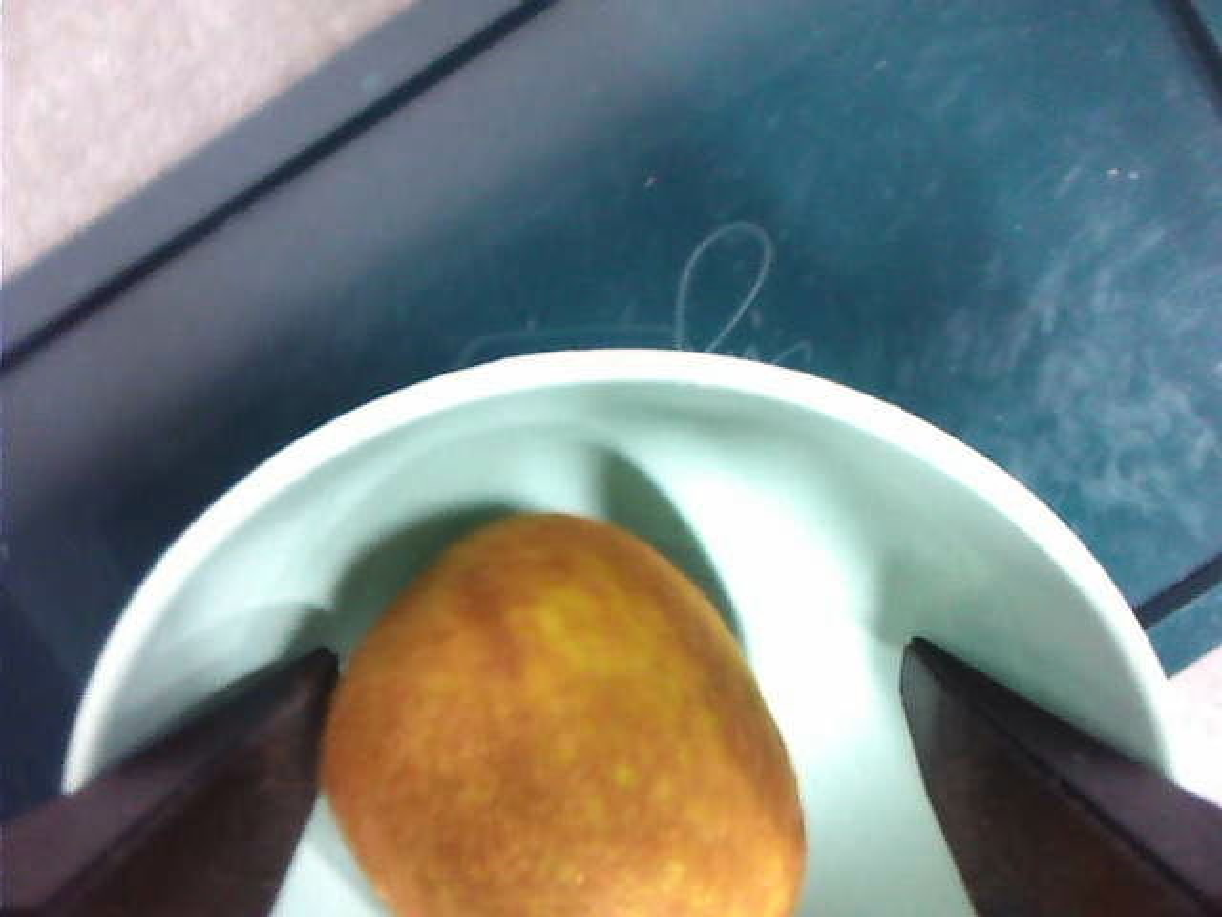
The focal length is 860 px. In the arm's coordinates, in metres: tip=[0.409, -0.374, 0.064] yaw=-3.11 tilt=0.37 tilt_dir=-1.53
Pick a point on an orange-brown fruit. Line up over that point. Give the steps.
Orange-brown fruit: pixel (564, 726)
Where the gripper would land: (632, 667)
Offset right in the image ≈ -0.008 m
Offset up in the image ≈ -0.003 m
Image right, in the arm's axes = (cos(yaw), sin(yaw)) = (cos(-3.11), sin(-3.11)) = (-1.000, -0.032)
Image up, in the arm's axes = (-sin(yaw), cos(yaw)) = (0.032, -1.000)
Move = offset right × image right + offset up × image up = -0.008 × (-1.000, -0.032) + (-0.003) × (0.032, -1.000) = (0.008, 0.003) m
Target = tip + move = (0.409, -0.374) + (0.008, 0.003) = (0.417, -0.371) m
Distance to move = √(0.008² + 0.003²) = 0.009 m
Lined up already (within 0.02 m)? 0.009 < 0.02, so yes
